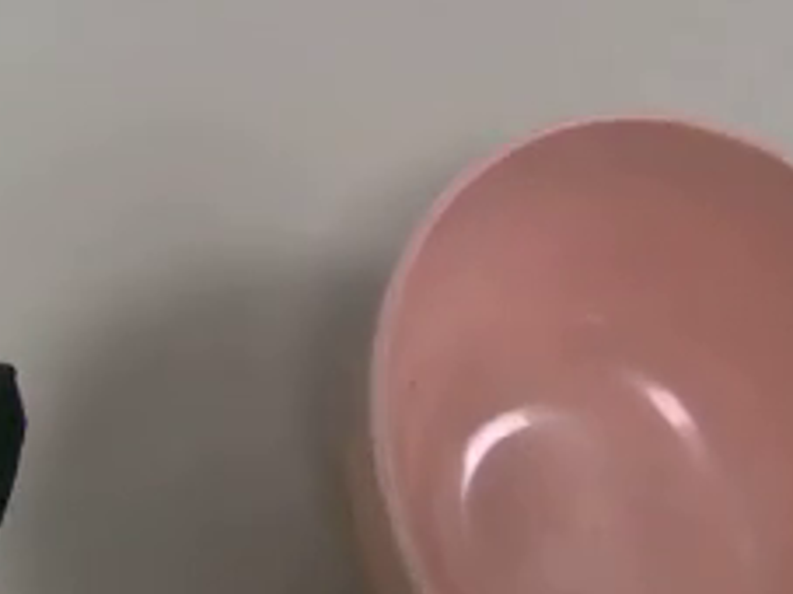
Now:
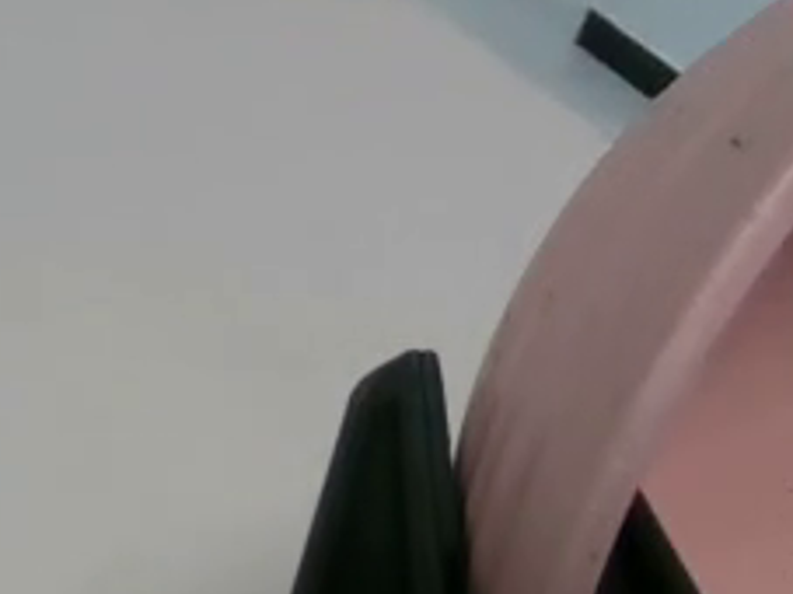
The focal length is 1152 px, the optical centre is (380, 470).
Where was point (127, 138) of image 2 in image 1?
out of view
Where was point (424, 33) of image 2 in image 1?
out of view
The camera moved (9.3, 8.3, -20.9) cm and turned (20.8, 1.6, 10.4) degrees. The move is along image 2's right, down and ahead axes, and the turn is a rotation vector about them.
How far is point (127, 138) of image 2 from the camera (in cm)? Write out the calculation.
In image 1: out of view, so can't triangulate
Depth by eye ≈ 64.5 cm
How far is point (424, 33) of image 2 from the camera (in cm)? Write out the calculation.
In image 1: out of view, so can't triangulate
Depth by eye ≈ 82.0 cm
